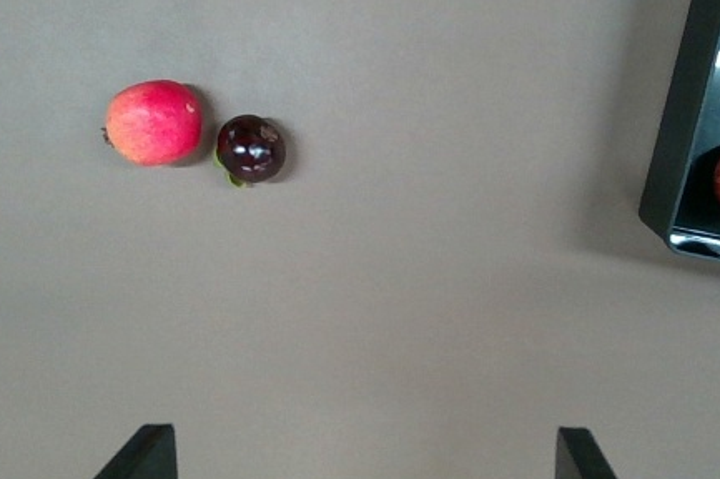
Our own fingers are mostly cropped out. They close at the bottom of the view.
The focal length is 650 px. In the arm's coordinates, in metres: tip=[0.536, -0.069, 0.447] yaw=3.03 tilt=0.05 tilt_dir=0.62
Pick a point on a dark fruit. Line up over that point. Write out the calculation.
Dark fruit: pixel (251, 147)
Going straight down, the gripper lands at: (411, 225)
Gap right in the image: about -0.135 m
Gap up in the image: about 0.077 m
Image right, in the arm's axes = (cos(yaw), sin(yaw)) = (cos(3.03), sin(3.03)) = (-0.994, 0.111)
Image up, in the arm's axes = (-sin(yaw), cos(yaw)) = (-0.111, -0.994)
Move = gap right * image right + gap up * image up = -0.135 * (-0.994, 0.111) + 0.077 * (-0.111, -0.994) = (0.126, -0.092) m
New position = tip + move = (0.536, -0.069) + (0.126, -0.092) = (0.662, -0.161) m
Length of the move = sqrt(0.126^2 + (-0.092)^2) = 0.156 m
Lined up to begin with (within 0.02 m)? 0.156 >= 0.02, so no
